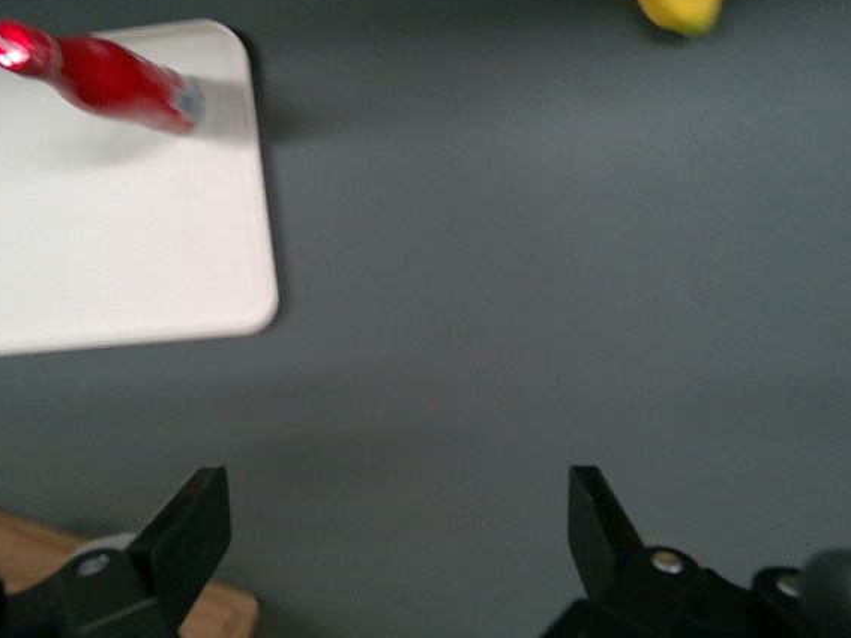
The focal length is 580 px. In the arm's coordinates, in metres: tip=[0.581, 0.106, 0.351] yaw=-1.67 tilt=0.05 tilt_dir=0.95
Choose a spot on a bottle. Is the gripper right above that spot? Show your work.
Bottle: at (96, 74)
Going straight down, the gripper lands at: (437, 296)
Offset right in the picture ≈ -0.218 m
Offset up in the picture ≈ 0.168 m
Picture right, in the arm's axes = (cos(yaw), sin(yaw)) = (cos(-1.67), sin(-1.67)) = (-0.099, -0.995)
Picture up, in the arm's axes = (-sin(yaw), cos(yaw)) = (0.995, -0.099)
Move = offset right * picture right + offset up * picture up = -0.218 * (-0.099, -0.995) + 0.168 * (0.995, -0.099) = (0.189, 0.200) m
New position = tip + move = (0.581, 0.106) + (0.189, 0.200) = (0.770, 0.306) m
Distance to move = sqrt(0.189^2 + 0.200^2) = 0.275 m
Lined up (within 0.02 m)? 0.275 >= 0.02, so no
